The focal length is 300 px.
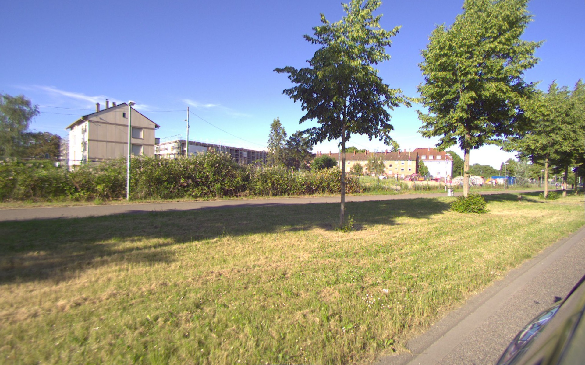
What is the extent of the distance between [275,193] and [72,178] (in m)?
11.1

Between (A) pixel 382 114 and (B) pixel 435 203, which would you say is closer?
(A) pixel 382 114

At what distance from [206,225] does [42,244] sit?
12.1 feet

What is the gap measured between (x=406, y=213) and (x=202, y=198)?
33.1 ft

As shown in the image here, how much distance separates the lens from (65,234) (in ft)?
23.3

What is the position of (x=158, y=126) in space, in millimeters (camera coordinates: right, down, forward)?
(-23181, -9055, 53794)

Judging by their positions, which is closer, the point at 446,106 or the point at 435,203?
the point at 446,106

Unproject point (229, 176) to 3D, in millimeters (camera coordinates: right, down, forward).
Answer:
(-3455, -122, 17764)

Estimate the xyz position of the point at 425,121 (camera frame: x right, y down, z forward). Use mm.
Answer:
(8359, -3386, 18466)

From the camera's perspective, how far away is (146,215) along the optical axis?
32.0 ft

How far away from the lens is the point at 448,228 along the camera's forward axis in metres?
9.48

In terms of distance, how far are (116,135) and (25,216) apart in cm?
4491

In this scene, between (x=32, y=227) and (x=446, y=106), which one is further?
(x=446, y=106)

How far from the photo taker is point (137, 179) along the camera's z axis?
14921 mm

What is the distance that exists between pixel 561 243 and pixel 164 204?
533 inches

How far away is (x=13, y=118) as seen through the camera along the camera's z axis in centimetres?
4050

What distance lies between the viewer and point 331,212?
12.6m

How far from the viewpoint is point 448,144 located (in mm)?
16703

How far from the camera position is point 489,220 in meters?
11.2

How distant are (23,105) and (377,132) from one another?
54.4 m

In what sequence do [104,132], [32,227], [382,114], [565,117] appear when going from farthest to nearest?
[104,132], [565,117], [382,114], [32,227]

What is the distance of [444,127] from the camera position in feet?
54.0

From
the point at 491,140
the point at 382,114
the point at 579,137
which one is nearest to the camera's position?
the point at 382,114
